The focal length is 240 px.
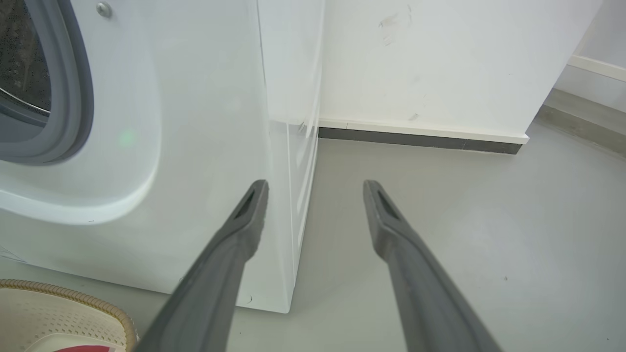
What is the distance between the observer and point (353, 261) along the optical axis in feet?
1.685

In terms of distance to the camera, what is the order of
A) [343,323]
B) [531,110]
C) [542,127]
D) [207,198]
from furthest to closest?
1. [542,127]
2. [531,110]
3. [343,323]
4. [207,198]

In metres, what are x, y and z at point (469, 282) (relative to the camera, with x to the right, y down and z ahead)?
(0.320, 0.220, 0.477)

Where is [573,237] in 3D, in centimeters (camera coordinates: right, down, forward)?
(65.1, 15.6, 56.1)

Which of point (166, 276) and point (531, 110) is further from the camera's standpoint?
point (531, 110)

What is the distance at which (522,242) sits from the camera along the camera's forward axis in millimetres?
550

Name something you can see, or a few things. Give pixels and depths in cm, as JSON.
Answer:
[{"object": "dark skirting", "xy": [415, 137], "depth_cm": 81.0}]

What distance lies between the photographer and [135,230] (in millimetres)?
277

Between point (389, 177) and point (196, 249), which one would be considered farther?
point (389, 177)

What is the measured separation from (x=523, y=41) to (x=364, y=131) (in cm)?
48.1

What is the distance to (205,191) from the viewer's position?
0.707ft

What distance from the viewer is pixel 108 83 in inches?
7.02

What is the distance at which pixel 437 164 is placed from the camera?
76.1 centimetres

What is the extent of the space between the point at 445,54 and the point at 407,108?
0.175 metres

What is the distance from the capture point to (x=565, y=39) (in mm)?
580

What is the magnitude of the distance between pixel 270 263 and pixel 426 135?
700 mm

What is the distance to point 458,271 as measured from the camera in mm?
496

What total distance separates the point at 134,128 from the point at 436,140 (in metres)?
0.832
